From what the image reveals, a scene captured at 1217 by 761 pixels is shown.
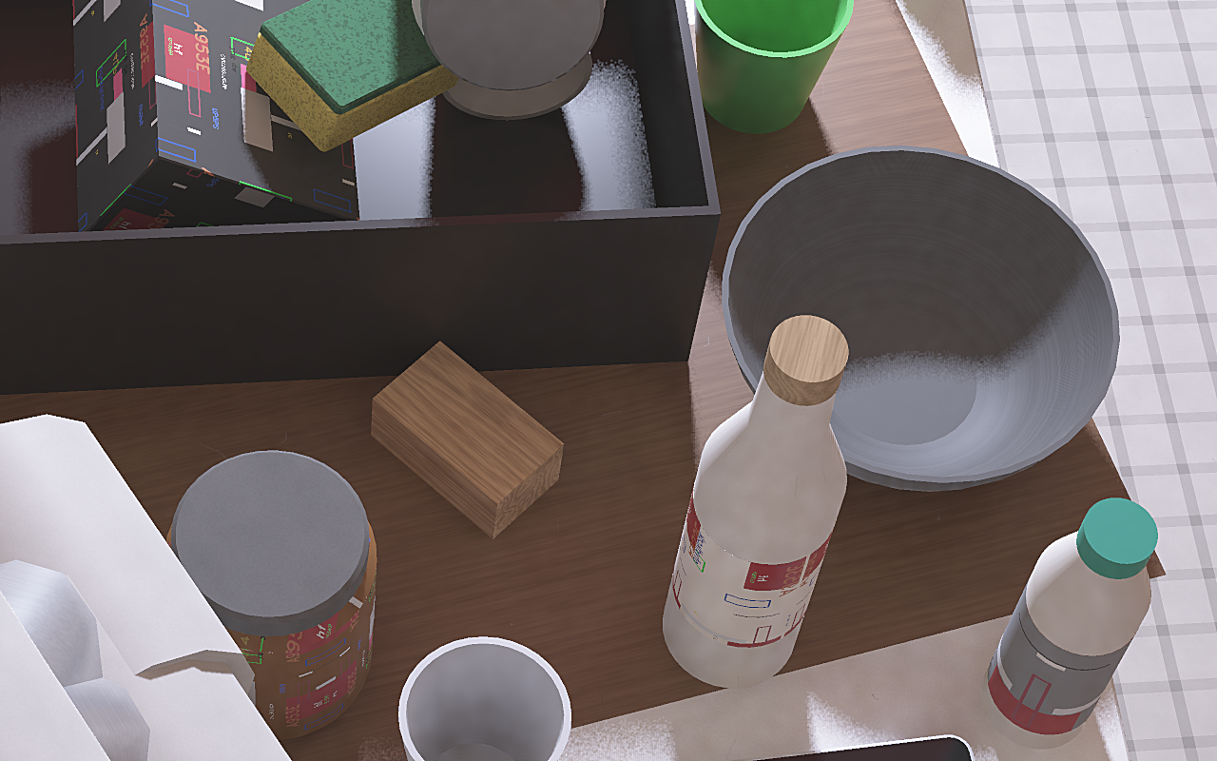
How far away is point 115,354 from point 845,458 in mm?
330

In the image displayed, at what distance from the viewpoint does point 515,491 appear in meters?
1.256

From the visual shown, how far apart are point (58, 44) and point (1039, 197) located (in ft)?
1.587

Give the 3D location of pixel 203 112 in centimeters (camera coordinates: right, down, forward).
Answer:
(-17.9, -11.8, 125.4)

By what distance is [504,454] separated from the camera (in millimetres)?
1261

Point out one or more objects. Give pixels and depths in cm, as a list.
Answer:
- sponge (346,66): 126.2 cm
- block (466,439): 126.4 cm

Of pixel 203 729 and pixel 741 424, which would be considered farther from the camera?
pixel 741 424

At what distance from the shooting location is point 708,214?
1233 mm

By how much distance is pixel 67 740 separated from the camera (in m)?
0.911

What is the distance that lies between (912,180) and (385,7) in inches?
10.33

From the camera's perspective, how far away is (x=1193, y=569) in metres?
2.019

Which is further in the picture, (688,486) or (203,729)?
(688,486)

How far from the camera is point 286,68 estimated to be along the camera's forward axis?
49.62 inches

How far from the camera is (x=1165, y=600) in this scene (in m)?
2.003

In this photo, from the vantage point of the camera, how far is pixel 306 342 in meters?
1.283

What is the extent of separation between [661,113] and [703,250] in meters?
0.117

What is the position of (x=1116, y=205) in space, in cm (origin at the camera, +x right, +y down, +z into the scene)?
(39.1, -13.4, 218.4)

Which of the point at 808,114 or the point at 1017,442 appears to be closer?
the point at 1017,442
